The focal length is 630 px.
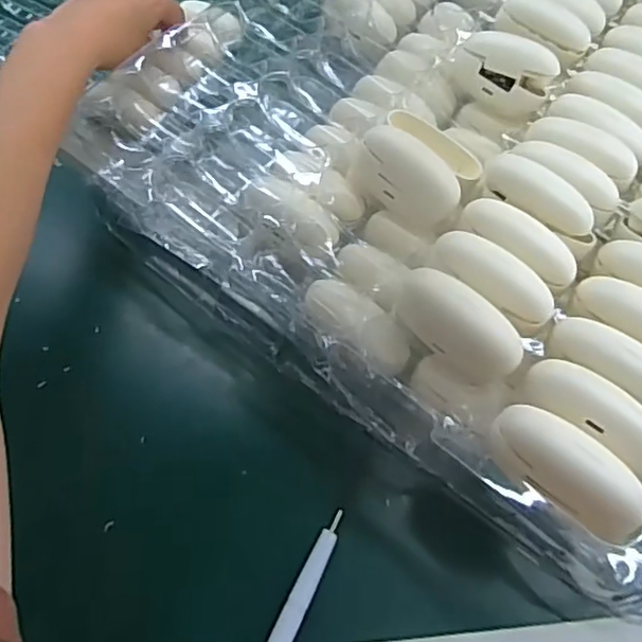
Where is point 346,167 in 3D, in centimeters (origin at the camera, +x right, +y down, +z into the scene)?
(1.6, -10.1, 39.6)

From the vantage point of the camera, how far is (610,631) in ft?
1.23

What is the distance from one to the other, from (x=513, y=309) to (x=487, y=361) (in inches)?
1.26

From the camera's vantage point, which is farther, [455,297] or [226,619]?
[226,619]

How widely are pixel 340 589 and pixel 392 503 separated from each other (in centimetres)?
5.2

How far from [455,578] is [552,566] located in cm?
5.3

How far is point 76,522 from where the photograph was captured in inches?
14.46

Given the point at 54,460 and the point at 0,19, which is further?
the point at 0,19

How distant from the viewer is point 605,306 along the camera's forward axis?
1.142ft

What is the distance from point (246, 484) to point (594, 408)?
198 mm

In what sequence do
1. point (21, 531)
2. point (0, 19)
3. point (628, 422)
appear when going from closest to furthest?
1. point (628, 422)
2. point (21, 531)
3. point (0, 19)

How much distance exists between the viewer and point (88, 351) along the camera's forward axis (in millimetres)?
412

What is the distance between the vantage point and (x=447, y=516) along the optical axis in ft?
1.30

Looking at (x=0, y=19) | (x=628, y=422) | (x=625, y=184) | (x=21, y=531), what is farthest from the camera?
(x=0, y=19)

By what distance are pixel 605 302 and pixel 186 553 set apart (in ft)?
0.86

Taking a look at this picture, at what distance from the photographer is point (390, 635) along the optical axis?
0.38 m

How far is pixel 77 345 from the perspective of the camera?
411mm

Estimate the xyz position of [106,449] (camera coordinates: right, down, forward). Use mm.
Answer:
(-127, 70, 390)

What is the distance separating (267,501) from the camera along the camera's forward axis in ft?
1.29

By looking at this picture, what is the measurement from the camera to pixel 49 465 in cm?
37.4

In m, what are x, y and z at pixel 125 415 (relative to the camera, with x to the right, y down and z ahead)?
(-0.121, 0.053, 0.403)

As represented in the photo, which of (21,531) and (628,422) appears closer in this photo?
(628,422)
